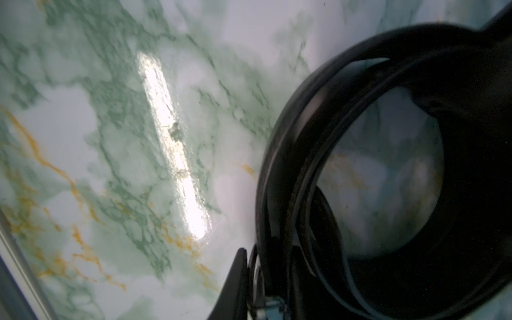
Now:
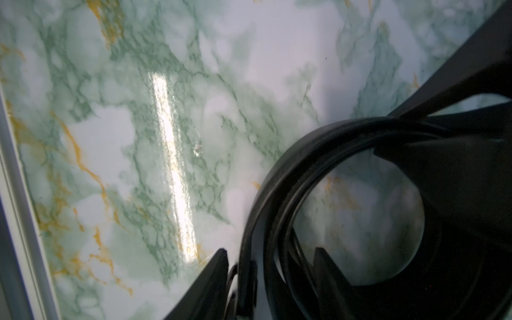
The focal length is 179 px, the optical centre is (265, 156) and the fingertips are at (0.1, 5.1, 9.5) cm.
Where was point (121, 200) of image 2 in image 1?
[95, 195]
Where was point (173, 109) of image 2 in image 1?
[138, 85]
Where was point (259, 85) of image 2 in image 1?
[241, 47]
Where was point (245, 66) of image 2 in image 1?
[221, 22]
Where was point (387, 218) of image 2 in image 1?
[396, 195]
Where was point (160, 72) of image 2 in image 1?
[115, 37]
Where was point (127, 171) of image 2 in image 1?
[96, 163]
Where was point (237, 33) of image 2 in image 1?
out of view
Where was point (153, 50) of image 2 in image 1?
[100, 8]
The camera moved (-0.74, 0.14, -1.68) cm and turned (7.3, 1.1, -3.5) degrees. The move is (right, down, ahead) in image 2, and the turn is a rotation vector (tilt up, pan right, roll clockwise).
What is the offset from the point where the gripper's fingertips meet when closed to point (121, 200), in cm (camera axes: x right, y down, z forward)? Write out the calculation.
Match in image 1: (95, 195)
Lens distortion: small
Without the rotation = (95, 195) rotated by (-7.3, -1.1, 3.5) degrees = (80, 209)
Disparity in x = 80 - 121 = -41 px
Pixels from centre = 80 - 265 = -185 px
Depth = (focal length × move right - pixels from centre × move ahead) / disparity = (179 × (-0.74) - (-185) × (-1.68)) / (-41) = (-132.46 - 310.8) / (-41) = -443.26 / (-41) = 10.8 cm
Right of the camera ≈ -8.7 cm
Down from the camera ≈ 2.4 cm
Offset = (right, down, depth) - fingertips = (-8.7, 2.4, 10.8) - (0.1, 5.1, 9.5) = (-8.8, -2.7, 1.3) cm
Between the fingers? no
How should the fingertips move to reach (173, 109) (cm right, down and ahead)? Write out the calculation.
Match in image 1: (138, 85)
Lens distortion: small
Without the rotation = (138, 85) rotated by (-7.3, -1.1, 3.5) degrees = (142, 102)
Disparity in x = 142 - 173 = -31 px
Pixels from centre = 142 - 265 = -123 px
Depth = (focal length × move right - pixels from centre × move ahead) / disparity = (179 × (-0.74) - (-123) × (-1.68)) / (-31) = (-132.46 - 206.64) / (-31) = -339.1 / (-31) = 10.9 cm
Right of the camera ≈ -5.6 cm
Down from the camera ≈ -2.7 cm
Offset = (right, down, depth) - fingertips = (-5.6, -2.7, 10.9) - (0.1, 5.1, 9.5) = (-5.7, -7.8, 1.4) cm
Between the fingers? no
